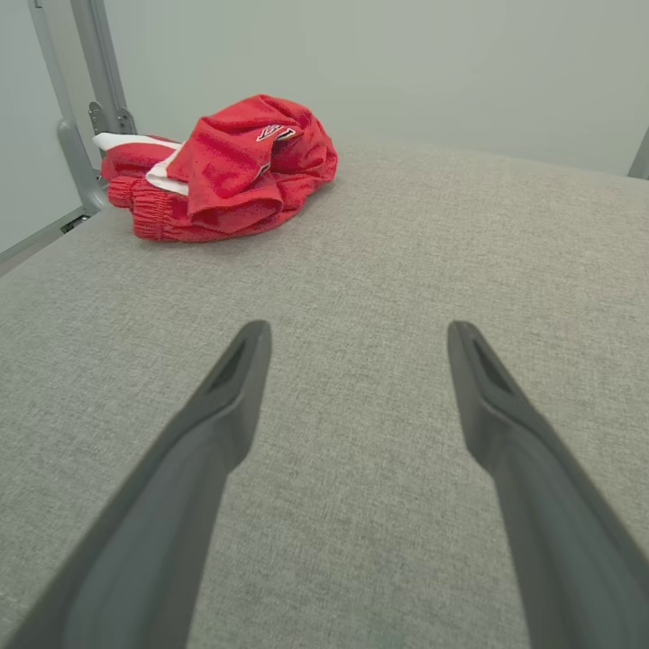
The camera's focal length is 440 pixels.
The real-world length of the garment at pixel <212, 187> comes to approximately 16.2 cm.
The real width of the garment at pixel <212, 187> is roughly 7.8 cm.
Relative to the camera, the garment at pixel <212, 187> sits at a depth of 26.3 cm.
